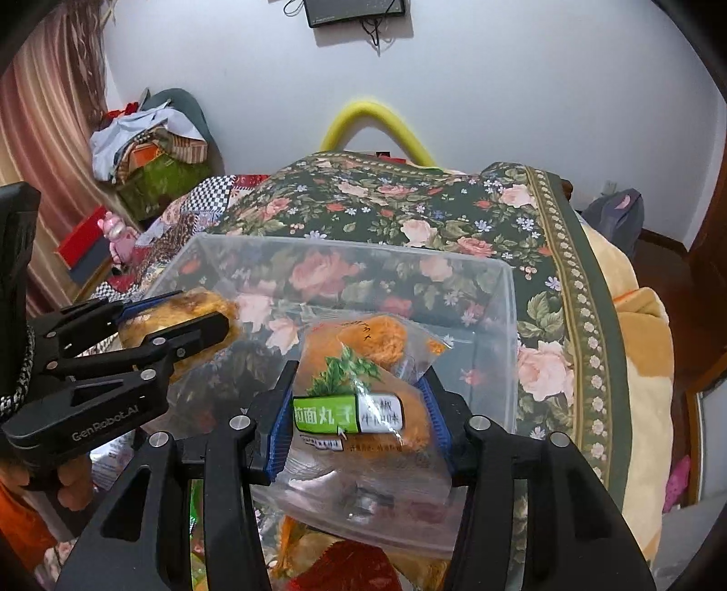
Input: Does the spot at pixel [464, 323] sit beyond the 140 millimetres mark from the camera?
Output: Yes.
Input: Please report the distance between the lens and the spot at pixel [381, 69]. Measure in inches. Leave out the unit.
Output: 34.7
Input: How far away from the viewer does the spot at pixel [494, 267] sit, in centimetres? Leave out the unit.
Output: 15.8
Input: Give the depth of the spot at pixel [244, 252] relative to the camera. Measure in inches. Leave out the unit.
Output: 8.5
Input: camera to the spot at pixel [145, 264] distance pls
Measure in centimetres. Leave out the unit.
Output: 70.0
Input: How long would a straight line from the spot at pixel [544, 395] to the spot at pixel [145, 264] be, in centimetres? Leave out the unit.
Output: 98.0
